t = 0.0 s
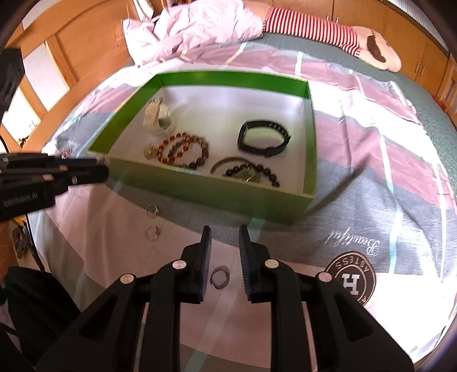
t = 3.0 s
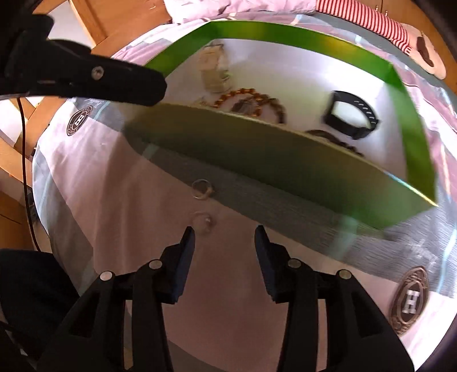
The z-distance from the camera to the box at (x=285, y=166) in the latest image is 10.7 cm.
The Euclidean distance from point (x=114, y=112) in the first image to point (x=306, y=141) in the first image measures 43.4 cm.
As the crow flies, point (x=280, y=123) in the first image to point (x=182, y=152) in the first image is 16.3 cm.
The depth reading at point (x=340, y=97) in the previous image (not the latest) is 30.2 cm.
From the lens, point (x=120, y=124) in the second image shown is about 21.5 cm away.
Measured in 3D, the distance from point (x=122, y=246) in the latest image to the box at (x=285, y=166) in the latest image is 15.7 cm.
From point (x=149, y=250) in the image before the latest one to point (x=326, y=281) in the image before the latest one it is 18.8 cm.
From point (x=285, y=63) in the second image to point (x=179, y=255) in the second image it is 27.8 cm.
